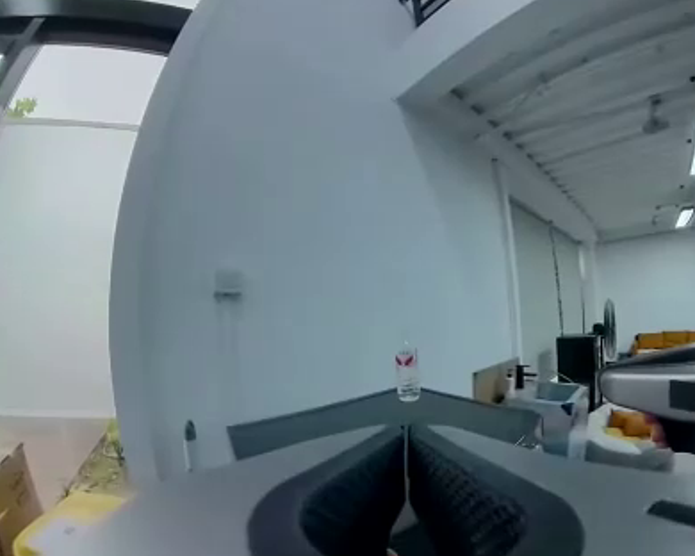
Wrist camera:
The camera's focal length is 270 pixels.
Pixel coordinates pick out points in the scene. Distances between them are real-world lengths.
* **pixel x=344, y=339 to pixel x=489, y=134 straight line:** 6.8 feet
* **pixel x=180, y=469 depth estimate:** 2.5 feet
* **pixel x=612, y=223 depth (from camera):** 12.3 feet
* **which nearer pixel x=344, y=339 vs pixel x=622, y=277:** pixel x=344, y=339
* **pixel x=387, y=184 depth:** 4.7 feet
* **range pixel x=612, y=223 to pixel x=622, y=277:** 3.9 feet
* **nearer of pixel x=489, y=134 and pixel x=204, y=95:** pixel x=204, y=95
